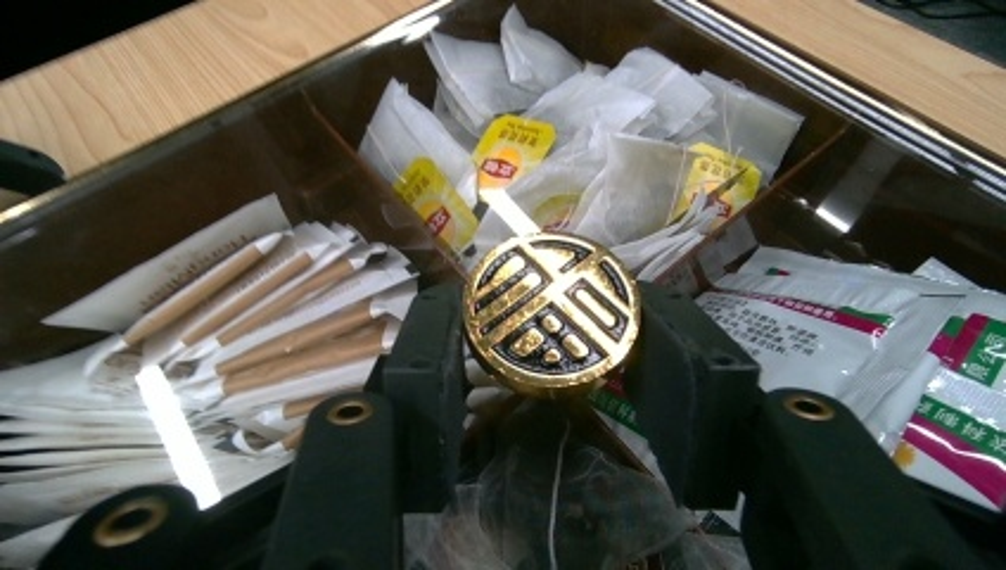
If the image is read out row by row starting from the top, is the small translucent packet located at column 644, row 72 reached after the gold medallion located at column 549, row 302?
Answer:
no
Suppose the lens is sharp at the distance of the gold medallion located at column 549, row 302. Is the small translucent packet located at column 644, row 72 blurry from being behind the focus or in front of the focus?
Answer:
behind the focus
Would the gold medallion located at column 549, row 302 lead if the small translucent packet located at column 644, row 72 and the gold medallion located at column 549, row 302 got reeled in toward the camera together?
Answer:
yes
